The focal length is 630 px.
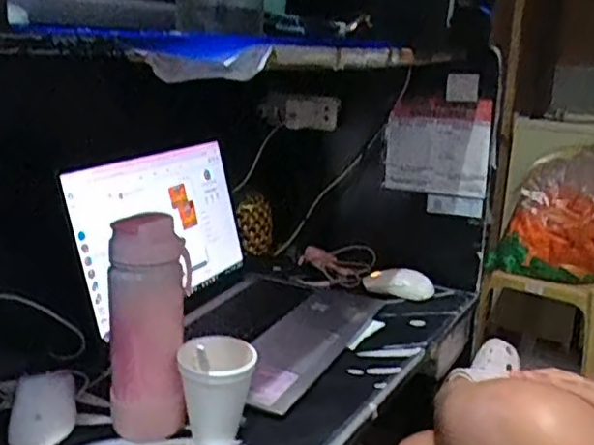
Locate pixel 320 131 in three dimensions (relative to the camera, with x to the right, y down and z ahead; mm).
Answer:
(44, -169, 1166)

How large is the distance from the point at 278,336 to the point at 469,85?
53.5 cm

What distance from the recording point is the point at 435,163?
1055 millimetres

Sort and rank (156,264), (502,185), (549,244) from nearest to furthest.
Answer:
(156,264)
(549,244)
(502,185)

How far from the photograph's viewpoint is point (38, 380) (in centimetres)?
67.4

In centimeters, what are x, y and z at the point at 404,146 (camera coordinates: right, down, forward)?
(18.5, -13.0, 108.1)

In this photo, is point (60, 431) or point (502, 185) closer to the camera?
point (60, 431)

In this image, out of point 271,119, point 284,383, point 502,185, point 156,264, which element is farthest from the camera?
point 502,185

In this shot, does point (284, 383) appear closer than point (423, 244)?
Yes

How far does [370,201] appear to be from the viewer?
116.4cm

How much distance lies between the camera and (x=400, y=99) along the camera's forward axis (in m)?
1.095

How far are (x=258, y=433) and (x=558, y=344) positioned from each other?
171.1 centimetres

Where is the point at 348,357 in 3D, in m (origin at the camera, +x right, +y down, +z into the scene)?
(0.067, 0.175, 0.817)

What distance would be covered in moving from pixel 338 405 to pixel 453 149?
0.510 meters

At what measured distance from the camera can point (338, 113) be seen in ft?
3.749

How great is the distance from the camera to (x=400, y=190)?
1087mm

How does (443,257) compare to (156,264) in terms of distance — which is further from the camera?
(443,257)

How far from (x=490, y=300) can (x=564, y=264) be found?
0.282 metres

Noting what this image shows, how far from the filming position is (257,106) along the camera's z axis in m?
1.150

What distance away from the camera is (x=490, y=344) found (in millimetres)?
1049

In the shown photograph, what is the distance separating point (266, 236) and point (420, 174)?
293 millimetres

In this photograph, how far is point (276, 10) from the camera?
25.95 inches

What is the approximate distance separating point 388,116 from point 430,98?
94 millimetres
